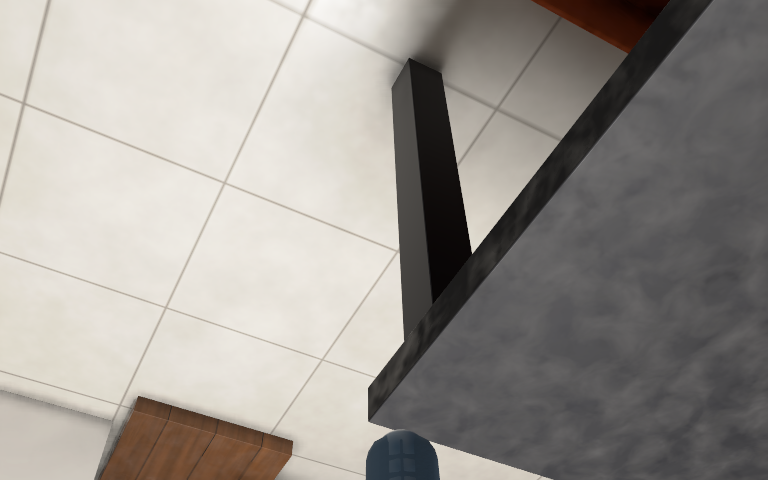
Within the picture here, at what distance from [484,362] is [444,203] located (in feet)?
1.024

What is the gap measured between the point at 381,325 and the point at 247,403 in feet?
1.505

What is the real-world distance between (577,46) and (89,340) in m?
1.306

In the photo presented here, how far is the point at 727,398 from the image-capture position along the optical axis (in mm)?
803

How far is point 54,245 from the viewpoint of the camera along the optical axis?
1603mm

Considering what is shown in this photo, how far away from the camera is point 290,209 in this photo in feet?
5.090

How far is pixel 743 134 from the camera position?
1.942ft

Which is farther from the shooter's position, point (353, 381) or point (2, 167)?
point (353, 381)

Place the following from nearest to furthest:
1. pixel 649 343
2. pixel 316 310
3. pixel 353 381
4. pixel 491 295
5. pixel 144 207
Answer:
pixel 491 295 < pixel 649 343 < pixel 144 207 < pixel 316 310 < pixel 353 381

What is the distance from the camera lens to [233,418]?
1991mm

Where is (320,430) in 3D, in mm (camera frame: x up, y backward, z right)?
(-526, -2030, -175)

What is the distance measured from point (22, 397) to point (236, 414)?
1.807ft

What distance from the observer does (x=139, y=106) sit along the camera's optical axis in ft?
4.571

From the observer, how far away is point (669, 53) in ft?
1.795

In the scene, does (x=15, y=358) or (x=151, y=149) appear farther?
(x=15, y=358)

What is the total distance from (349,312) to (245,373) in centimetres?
34.6

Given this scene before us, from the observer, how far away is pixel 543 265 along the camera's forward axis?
0.677 metres

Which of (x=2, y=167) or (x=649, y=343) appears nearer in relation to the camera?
(x=649, y=343)

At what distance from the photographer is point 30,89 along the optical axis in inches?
53.83

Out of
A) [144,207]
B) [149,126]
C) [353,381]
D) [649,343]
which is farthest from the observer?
[353,381]

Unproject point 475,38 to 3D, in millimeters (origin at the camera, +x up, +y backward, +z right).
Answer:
(361, -1318, 164)

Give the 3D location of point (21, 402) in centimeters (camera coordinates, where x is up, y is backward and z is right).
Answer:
(-42.0, -190.2, -93.8)

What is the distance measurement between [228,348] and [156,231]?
0.385 meters
